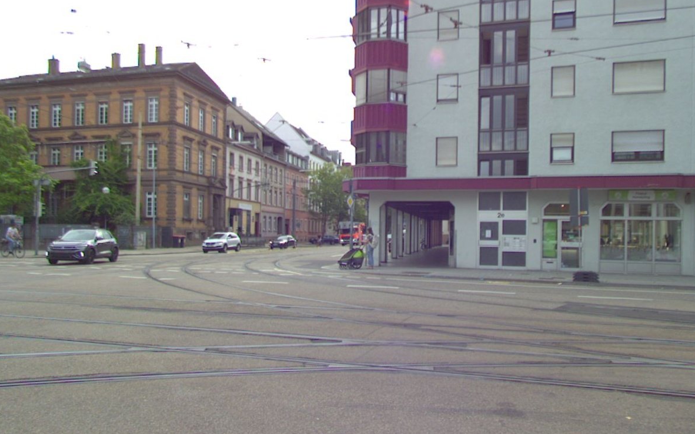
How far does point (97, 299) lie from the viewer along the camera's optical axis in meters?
11.9

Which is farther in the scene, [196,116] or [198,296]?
[196,116]

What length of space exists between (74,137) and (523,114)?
44564mm

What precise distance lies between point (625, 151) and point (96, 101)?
47.9m

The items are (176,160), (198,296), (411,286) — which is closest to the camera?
(198,296)

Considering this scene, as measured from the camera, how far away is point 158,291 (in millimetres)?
13614

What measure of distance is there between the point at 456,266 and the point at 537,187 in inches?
192

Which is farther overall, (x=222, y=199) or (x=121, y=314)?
(x=222, y=199)

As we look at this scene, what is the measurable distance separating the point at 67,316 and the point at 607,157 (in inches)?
837

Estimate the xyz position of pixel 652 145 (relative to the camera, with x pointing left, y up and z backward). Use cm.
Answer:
(-1229, 280, -2349)

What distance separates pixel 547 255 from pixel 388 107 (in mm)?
9333

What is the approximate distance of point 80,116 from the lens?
58.0 m

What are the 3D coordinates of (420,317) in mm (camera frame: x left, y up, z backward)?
(-1281, -1703, -10200)

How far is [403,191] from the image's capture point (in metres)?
26.6

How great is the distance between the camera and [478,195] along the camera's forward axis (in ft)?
83.7

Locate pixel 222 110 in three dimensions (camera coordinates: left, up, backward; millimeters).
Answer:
(13342, 11057, -63271)

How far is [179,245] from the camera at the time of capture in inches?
2057

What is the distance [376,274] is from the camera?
2155 centimetres

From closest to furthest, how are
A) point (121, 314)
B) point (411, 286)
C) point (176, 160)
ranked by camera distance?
1. point (121, 314)
2. point (411, 286)
3. point (176, 160)

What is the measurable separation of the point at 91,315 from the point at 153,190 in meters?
45.9

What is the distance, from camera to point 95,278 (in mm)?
17152

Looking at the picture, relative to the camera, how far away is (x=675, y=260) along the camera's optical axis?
2310 cm
